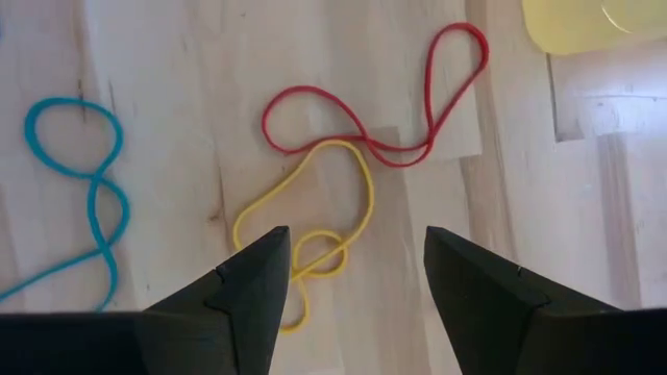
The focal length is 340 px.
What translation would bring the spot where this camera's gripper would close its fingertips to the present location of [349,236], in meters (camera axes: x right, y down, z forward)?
(-0.002, 0.006, 0.058)

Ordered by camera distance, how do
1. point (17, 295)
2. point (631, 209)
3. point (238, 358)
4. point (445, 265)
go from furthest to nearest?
point (631, 209) → point (17, 295) → point (445, 265) → point (238, 358)

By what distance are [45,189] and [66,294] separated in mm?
47

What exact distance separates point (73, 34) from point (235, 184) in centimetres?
9.4

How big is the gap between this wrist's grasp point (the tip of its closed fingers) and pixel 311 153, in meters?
0.066

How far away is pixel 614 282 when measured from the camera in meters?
0.192

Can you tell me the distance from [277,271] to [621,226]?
0.206 m

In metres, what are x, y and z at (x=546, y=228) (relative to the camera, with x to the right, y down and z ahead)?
(0.117, 0.022, 0.184)

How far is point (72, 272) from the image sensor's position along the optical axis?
149 mm

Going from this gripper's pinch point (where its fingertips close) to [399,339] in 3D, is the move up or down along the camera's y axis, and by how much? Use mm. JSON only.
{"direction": "down", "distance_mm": 59}

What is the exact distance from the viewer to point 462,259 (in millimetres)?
82

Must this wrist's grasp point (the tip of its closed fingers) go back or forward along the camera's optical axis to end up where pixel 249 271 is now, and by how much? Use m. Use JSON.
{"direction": "back", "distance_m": 0.035}

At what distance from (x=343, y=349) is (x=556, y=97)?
17.4 centimetres

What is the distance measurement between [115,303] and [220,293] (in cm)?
12.1

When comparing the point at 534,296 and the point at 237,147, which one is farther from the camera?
the point at 237,147

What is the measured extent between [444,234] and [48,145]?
0.543 ft

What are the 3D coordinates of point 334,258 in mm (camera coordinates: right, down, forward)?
(1, 35, 167)

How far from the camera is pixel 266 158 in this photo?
16.0 cm

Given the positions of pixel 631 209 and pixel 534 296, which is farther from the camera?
pixel 631 209

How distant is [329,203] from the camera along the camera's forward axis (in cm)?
16.5

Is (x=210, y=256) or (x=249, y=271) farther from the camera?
(x=210, y=256)

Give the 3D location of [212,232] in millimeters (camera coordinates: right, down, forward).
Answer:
(-56, 21, 157)

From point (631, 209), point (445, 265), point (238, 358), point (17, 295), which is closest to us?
point (238, 358)

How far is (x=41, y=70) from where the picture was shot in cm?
14.4

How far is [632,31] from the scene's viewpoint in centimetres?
13.1

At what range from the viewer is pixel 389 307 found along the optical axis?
0.172 m

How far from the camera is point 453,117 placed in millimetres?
173
